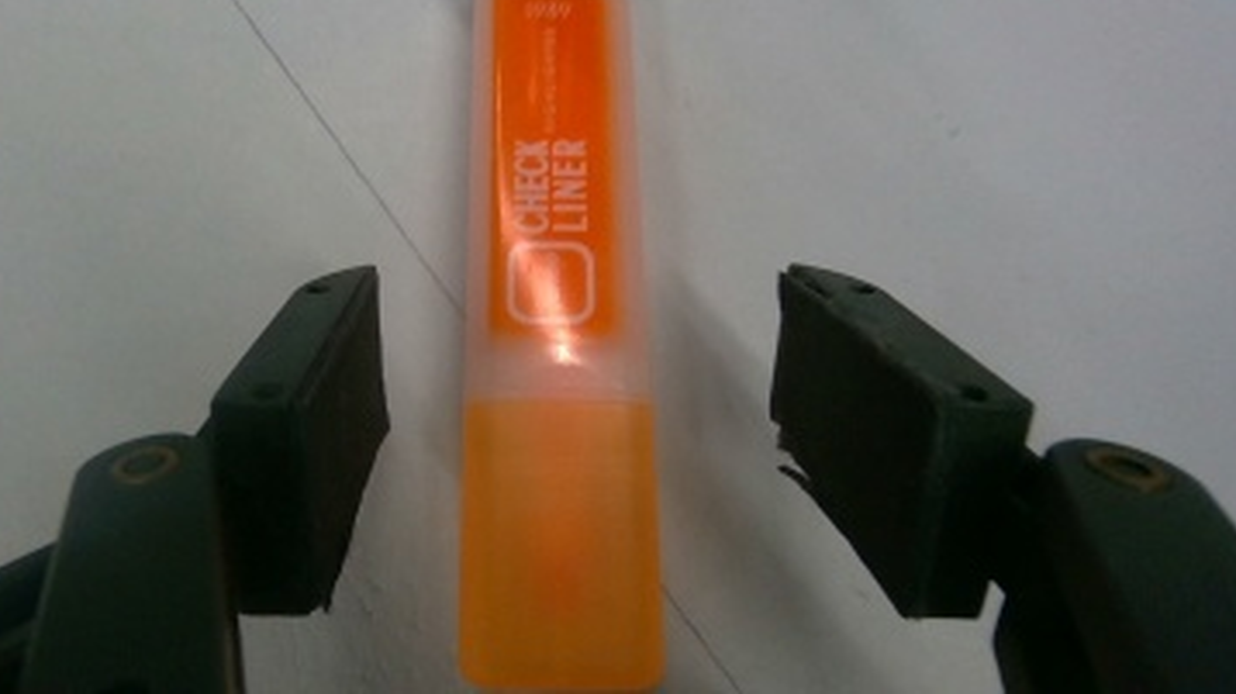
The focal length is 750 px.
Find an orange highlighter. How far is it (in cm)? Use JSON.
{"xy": [561, 571], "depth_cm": 9.4}
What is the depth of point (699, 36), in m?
0.134
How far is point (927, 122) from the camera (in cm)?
12.9
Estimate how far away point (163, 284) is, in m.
0.123
